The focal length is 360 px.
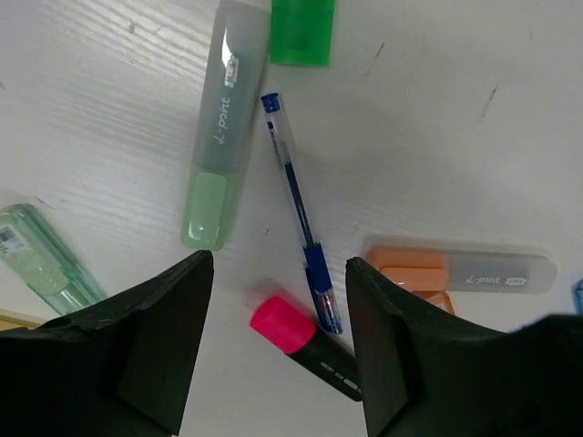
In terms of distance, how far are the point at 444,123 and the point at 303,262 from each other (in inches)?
4.18

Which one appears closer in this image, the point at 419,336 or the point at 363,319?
the point at 419,336

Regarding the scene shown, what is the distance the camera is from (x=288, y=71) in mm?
167

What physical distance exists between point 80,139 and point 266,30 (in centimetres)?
10.3

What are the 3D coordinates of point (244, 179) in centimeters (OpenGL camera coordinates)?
(-2.4, 2.2, -18.6)

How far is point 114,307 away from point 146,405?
2.5cm

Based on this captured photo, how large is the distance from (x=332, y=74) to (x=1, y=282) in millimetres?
212

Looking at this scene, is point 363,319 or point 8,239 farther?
point 8,239

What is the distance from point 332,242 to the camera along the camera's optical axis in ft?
0.674

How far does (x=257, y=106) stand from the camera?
171 mm

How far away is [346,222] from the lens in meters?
0.201

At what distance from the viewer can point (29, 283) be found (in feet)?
0.616

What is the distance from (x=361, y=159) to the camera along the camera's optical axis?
0.613ft

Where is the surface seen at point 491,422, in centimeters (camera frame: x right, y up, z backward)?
(2.6, -2.6, -4.6)

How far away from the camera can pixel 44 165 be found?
0.175m

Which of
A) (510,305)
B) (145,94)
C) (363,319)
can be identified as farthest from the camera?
(510,305)

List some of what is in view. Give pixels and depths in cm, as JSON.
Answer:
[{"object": "blue pen", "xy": [296, 196], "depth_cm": 18.9}]

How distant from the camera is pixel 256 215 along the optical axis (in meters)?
0.195
